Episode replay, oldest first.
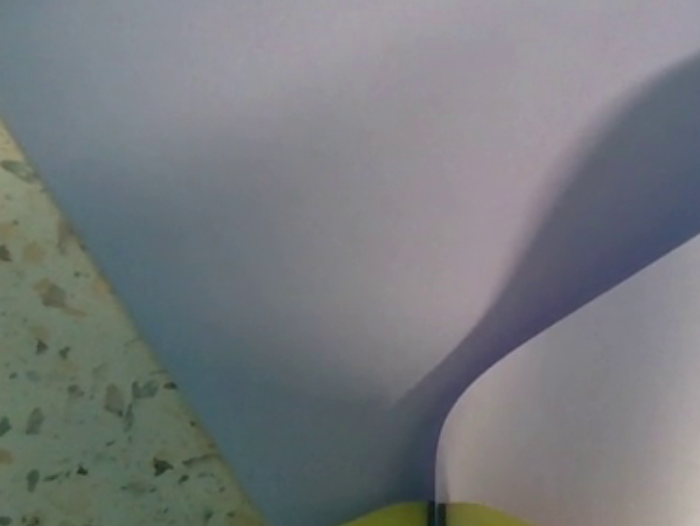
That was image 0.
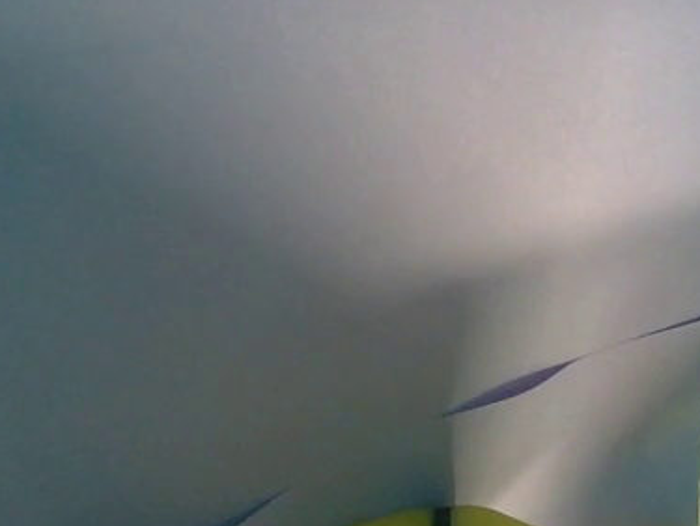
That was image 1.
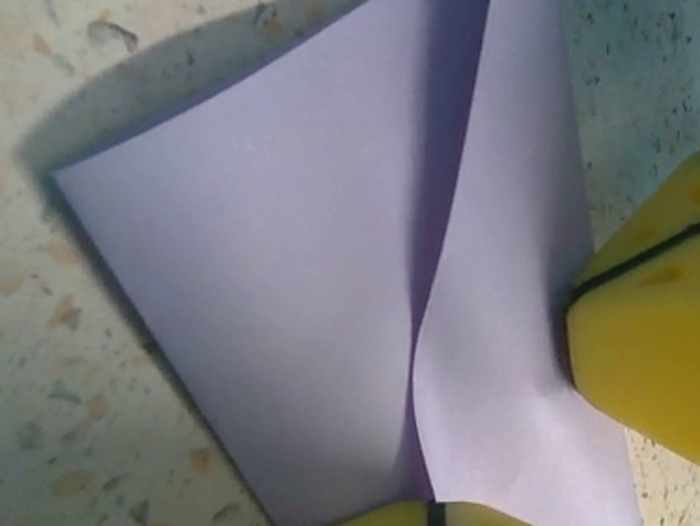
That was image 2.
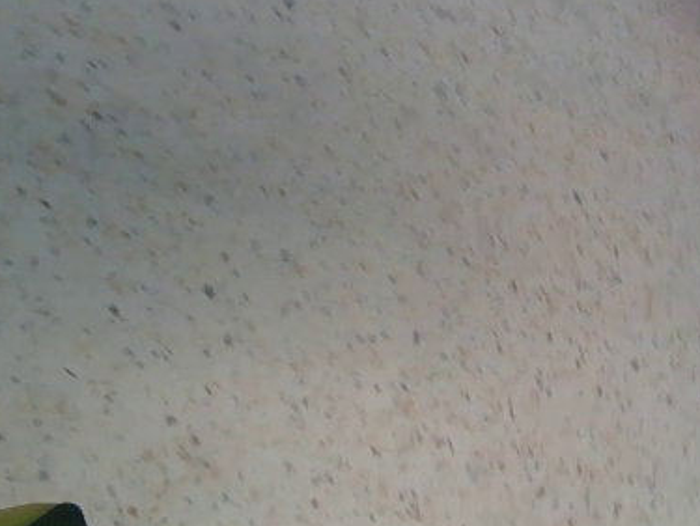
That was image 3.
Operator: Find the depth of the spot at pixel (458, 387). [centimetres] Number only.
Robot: 25.8
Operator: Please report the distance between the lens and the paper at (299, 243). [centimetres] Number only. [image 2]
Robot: 8.1
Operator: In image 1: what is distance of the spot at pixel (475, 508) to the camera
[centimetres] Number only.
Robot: 8.5
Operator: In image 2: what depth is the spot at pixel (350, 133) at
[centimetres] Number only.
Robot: 8.4
